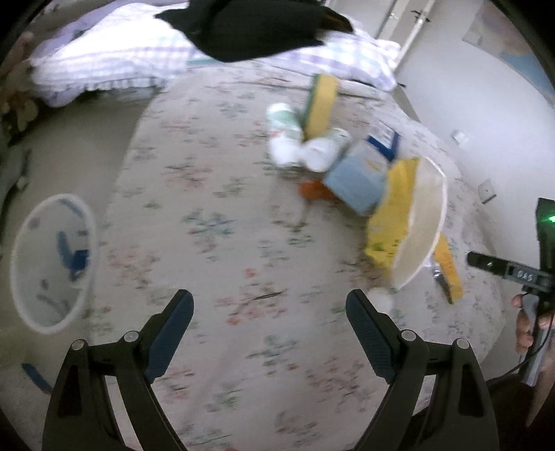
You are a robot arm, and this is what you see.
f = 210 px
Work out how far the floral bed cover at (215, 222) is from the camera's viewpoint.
199 millimetres
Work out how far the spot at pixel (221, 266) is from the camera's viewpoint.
184 millimetres
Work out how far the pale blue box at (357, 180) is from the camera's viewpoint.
184 millimetres
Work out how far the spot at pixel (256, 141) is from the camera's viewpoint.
255 millimetres
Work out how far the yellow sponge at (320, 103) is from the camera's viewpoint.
210 millimetres
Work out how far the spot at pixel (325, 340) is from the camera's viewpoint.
173 millimetres
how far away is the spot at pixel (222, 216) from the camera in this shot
203 millimetres
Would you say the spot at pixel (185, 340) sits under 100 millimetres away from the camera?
no
